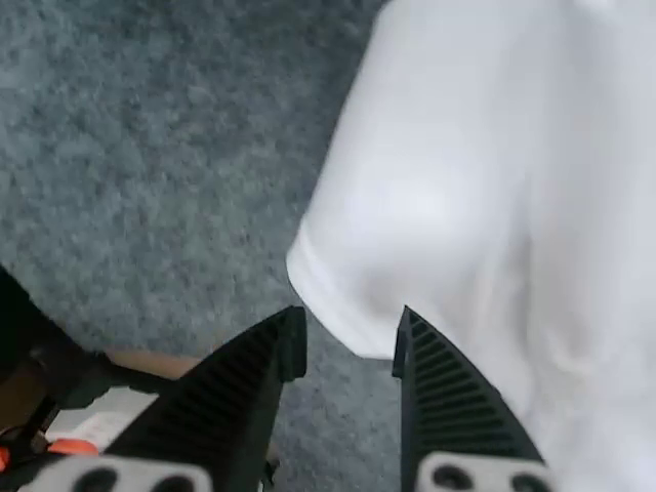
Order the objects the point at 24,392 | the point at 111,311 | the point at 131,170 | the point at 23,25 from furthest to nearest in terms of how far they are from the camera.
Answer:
the point at 24,392
the point at 111,311
the point at 131,170
the point at 23,25

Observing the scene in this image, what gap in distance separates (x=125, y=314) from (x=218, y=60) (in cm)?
10.2

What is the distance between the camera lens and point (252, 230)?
0.160 metres

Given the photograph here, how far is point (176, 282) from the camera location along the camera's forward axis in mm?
171

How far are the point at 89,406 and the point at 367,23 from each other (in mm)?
206

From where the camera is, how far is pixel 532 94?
0.127 metres

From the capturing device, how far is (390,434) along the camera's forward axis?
216 mm

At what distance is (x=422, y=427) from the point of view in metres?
0.087

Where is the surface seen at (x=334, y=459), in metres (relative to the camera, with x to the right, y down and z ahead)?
(-0.002, 0.106, 0.231)

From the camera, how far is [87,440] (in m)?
0.207

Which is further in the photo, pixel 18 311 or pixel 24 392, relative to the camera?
pixel 24 392

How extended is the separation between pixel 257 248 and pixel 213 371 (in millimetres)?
69

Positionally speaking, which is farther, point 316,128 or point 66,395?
point 66,395

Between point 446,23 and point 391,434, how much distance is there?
17.4 centimetres

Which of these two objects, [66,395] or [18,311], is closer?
[18,311]

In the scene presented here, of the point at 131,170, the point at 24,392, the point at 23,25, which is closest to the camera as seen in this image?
the point at 23,25

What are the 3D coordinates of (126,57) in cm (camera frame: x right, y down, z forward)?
(-5.7, -5.1, 12.5)

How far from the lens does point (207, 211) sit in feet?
0.509

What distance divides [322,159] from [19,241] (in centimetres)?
10.1

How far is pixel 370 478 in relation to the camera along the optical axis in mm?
236

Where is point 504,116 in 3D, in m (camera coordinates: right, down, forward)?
(0.047, -0.037, 0.130)

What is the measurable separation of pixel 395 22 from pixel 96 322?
14.7 centimetres

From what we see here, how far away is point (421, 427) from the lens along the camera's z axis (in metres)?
0.087
